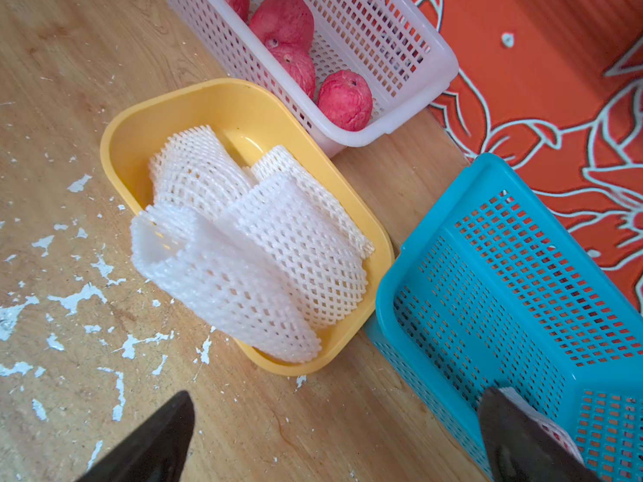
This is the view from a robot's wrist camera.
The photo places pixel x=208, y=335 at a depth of 26.2 cm.
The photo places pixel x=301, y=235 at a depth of 22.5 cm.
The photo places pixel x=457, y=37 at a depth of 44.7 cm.
